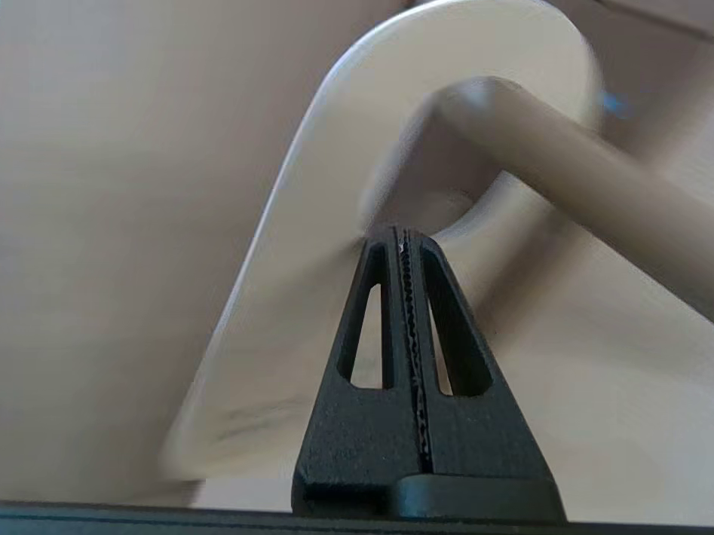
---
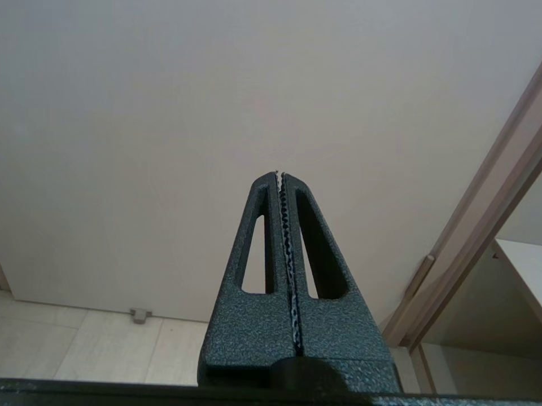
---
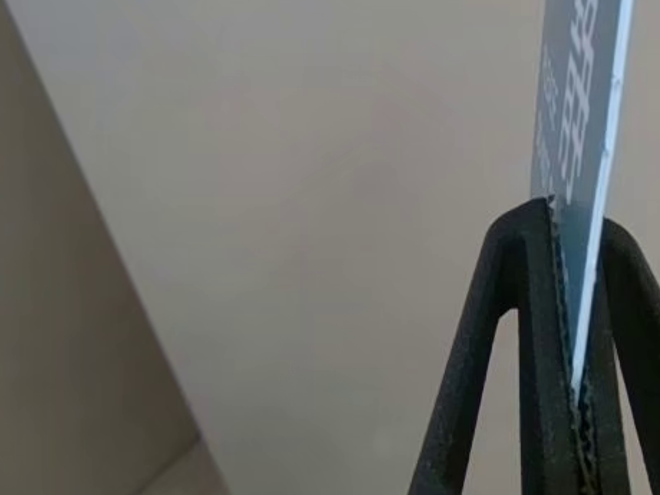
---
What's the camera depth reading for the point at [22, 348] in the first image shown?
Approximately 0.623 m.
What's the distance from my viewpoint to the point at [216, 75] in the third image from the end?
Somewhere near 0.528 m.
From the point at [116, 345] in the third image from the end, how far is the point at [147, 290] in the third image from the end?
About 0.105 m apart.
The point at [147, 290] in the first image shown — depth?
It's roughly 0.668 m from the lens.
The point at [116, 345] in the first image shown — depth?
The depth is 0.698 m.
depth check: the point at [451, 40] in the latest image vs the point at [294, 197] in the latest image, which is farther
The point at [294, 197] in the latest image is deeper.
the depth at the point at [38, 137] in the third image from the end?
Roughly 0.482 m.
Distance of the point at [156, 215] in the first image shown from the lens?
I'd estimate 0.602 m.
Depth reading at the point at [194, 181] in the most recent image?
Close to 0.557 m.
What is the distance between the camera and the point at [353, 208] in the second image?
Close to 0.701 m.
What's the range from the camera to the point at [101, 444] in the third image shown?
I'd say 1.109 m.
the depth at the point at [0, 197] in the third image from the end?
It's 0.498 m away.
